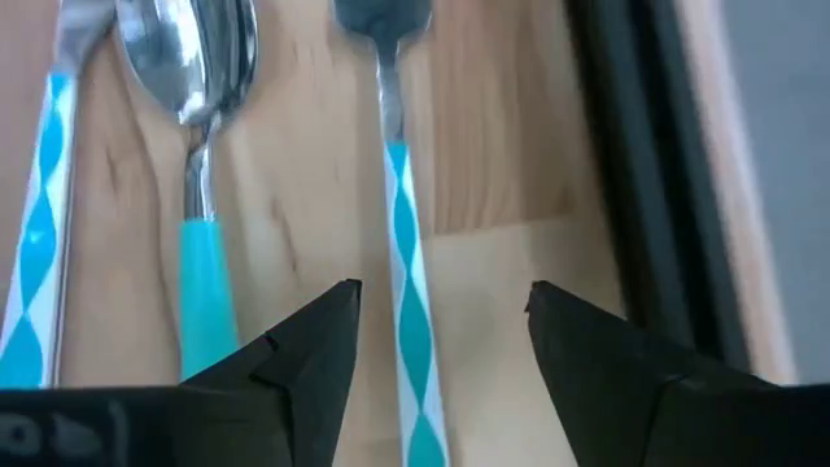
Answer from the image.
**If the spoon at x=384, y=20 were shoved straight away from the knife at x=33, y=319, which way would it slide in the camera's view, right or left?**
Right.

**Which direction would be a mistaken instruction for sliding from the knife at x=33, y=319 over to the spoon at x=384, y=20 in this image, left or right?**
Left.

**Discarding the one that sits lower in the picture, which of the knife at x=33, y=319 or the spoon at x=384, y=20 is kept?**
The spoon.

